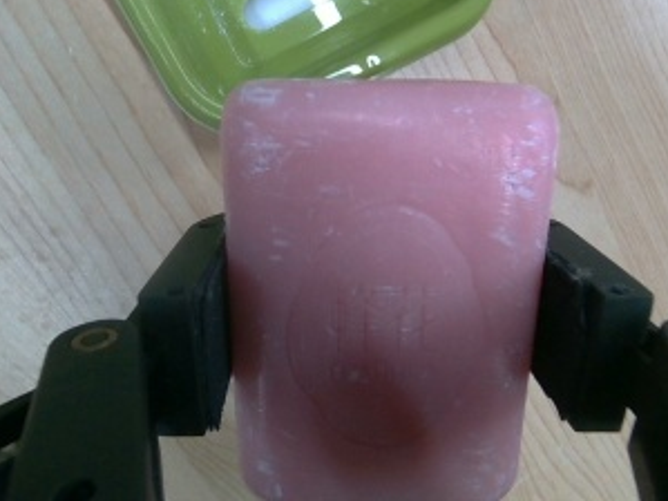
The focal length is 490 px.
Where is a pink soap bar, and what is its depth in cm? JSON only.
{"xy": [389, 173], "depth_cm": 6.9}
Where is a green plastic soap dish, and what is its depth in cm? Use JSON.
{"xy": [235, 23], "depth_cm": 14.4}
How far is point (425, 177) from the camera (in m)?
0.069
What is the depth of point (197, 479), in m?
0.181
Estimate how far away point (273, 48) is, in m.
0.147
